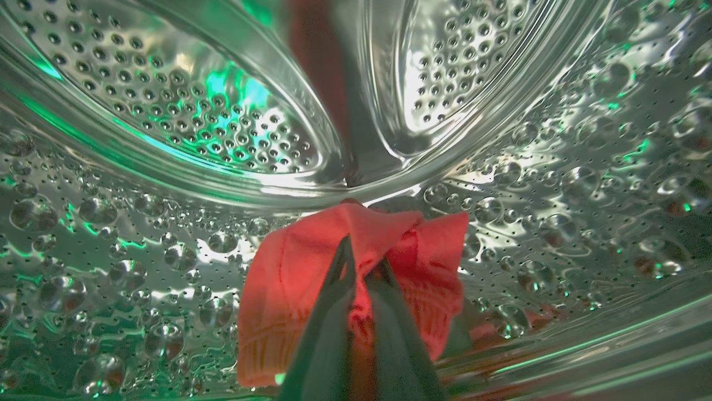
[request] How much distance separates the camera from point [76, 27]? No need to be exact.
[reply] 7 in
